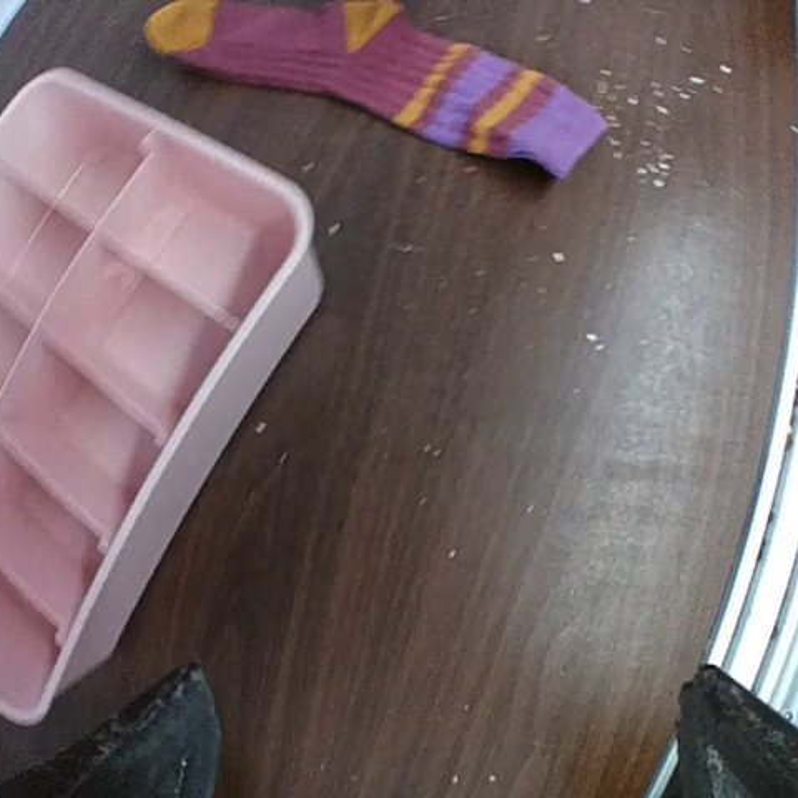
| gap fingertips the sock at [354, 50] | 37.9 cm |
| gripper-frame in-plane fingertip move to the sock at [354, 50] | 6.3 cm to the left / 17.9 cm up |
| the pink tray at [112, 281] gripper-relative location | 19.4 cm to the left / 4.3 cm up / 22.1 cm forward |
